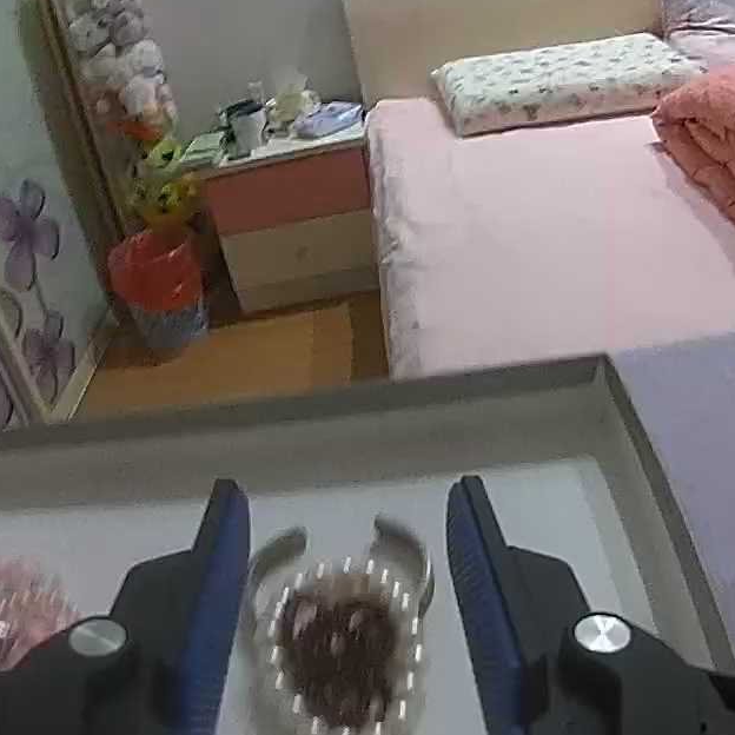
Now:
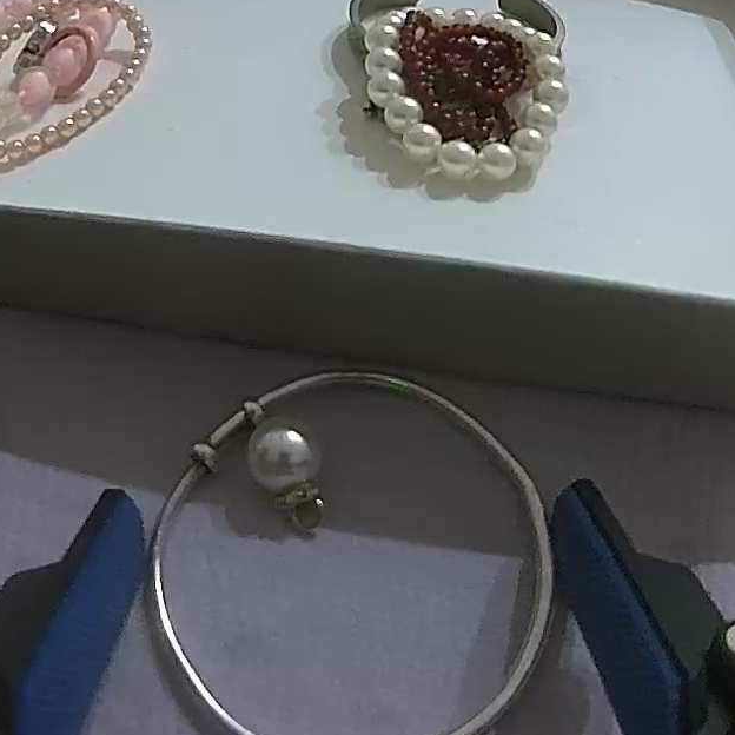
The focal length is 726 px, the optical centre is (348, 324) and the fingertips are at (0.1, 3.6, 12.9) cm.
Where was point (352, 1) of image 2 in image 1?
[249, 566]
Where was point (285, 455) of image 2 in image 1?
out of view
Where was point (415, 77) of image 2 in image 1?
[300, 669]
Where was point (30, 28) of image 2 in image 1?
out of view
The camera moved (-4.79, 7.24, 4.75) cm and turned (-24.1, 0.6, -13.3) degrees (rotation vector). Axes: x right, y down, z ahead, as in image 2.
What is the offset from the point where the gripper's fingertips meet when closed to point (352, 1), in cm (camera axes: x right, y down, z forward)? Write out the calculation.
Same point in image 1: (249, 566)
Lens distortion: too large to triangulate
Depth by eye ≈ 21.4 cm
Right of the camera ≈ 0.1 cm
Down from the camera ≈ -10.2 cm
Offset = (right, down, depth) − fingertips = (0.1, -10.2, 21.4) − (0.1, 3.6, 12.9) = (0.0, -13.8, 8.5) cm
Is that point where the fingertips would close? no
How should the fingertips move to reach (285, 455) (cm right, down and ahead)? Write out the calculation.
Same point in image 1: out of view, so can't triangulate
Depth by eye ≈ 12.3 cm
Right of the camera = (x − centre x) × depth ÷ focal length = (285 − 348) × 12.3 ÷ 726 = -1.1 cm
Down from the camera = (y − centre y) × depth ÷ focal length = (455 − 324) × 12.3 ÷ 726 = 2.2 cm
Offset = (right, down, depth) − fingertips = (-1.1, 2.2, 12.3) − (0.1, 3.6, 12.9) = (-1.2, -1.4, -0.6) cm
Is that point where the fingertips would close? maybe
